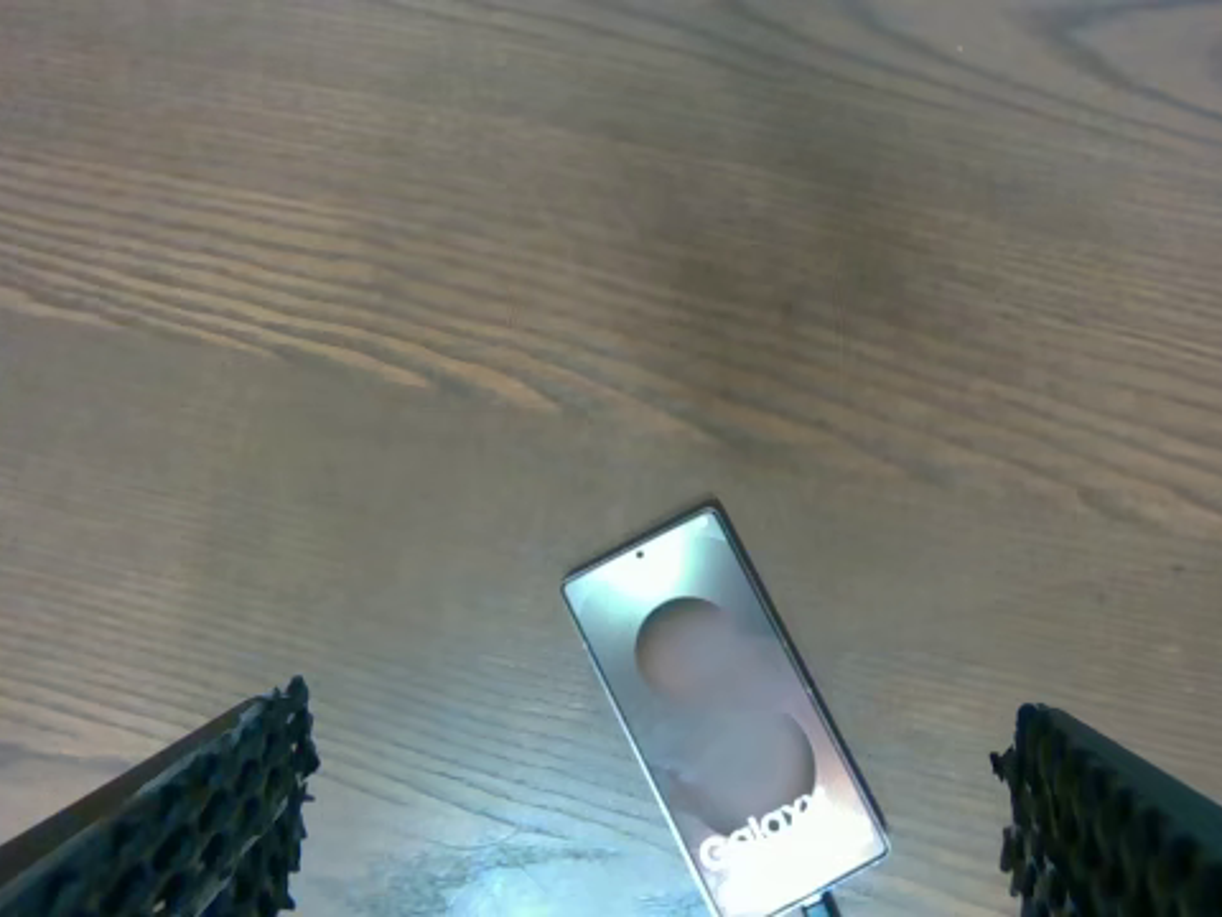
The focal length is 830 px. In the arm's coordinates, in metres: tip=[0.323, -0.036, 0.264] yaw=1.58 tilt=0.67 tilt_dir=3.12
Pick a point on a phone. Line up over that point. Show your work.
Phone: at (767, 806)
Going straight down, the gripper lands at: (657, 667)
Error right in the image ~ 0.047 m
Error up in the image ~ -0.056 m
Image right, in the arm's axes = (cos(yaw), sin(yaw)) = (cos(1.58), sin(1.58)) = (-0.009, 1.000)
Image up, in the arm's axes = (-sin(yaw), cos(yaw)) = (-1.000, -0.009)
Move = error right * image right + error up * image up = 0.047 * (-0.009, 1.000) + (-0.056) * (-1.000, -0.009) = (0.056, 0.048) m
Goal = tip + move = (0.323, -0.036) + (0.056, 0.048) = (0.379, 0.012) m
Distance to move = sqrt(0.056**2 + 0.048**2) = 0.074 m
Lined up already (within 0.02 m)? 0.074 >= 0.02, so no
